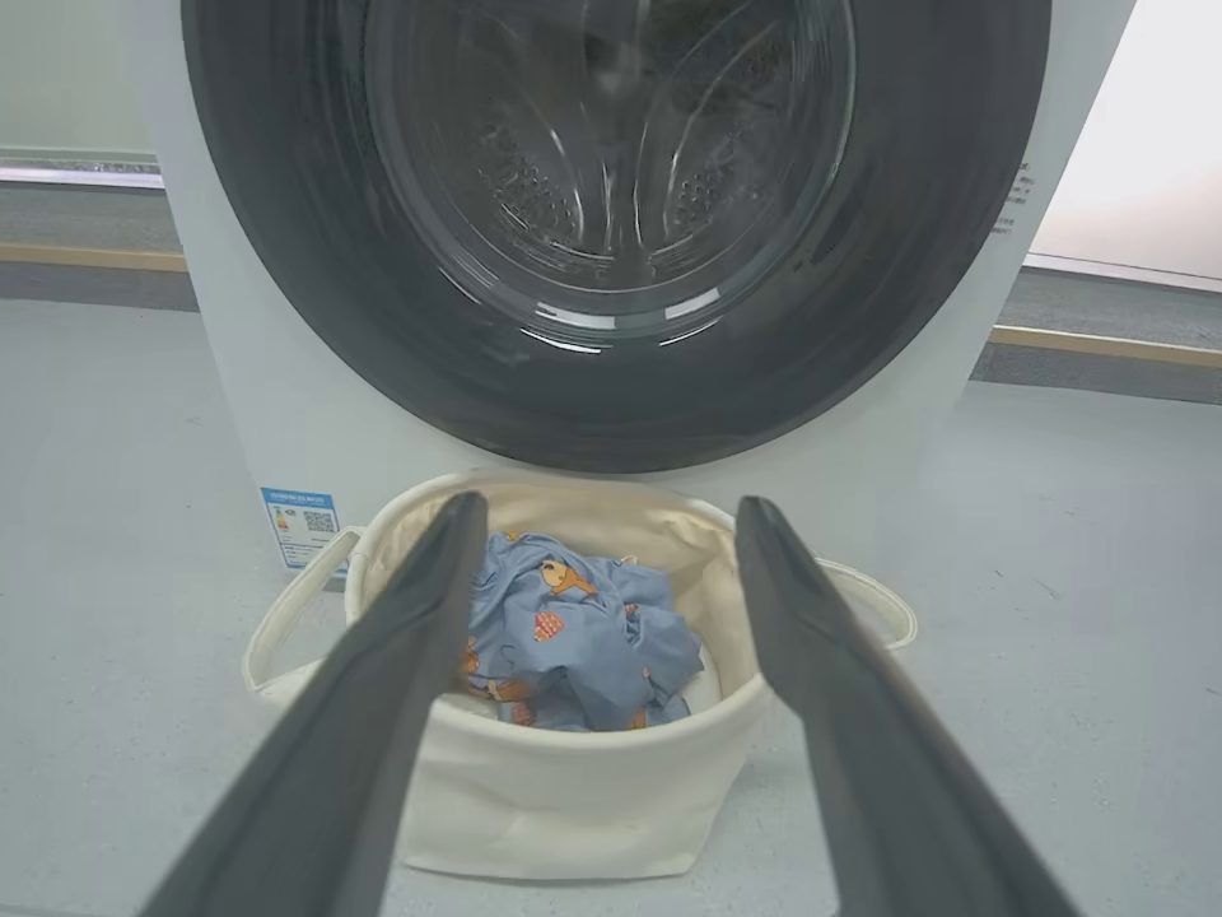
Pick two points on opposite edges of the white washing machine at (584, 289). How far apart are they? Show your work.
Physical span: about 59.6 cm
Edge pixels: (195, 289), (1008, 289)
Span in the image = 1008 - 195 = 813 px
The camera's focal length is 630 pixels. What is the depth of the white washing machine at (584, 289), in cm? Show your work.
Depth = focal length * physical span / span in the image = 630 * 59.6 / 813 = 46.2 cm
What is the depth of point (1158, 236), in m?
1.388
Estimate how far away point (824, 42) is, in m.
0.368
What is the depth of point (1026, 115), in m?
0.339
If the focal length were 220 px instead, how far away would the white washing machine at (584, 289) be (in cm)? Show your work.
Depth = focal length * physical span / span in the image = 220 * 59.6 / 813 = 16.1 cm
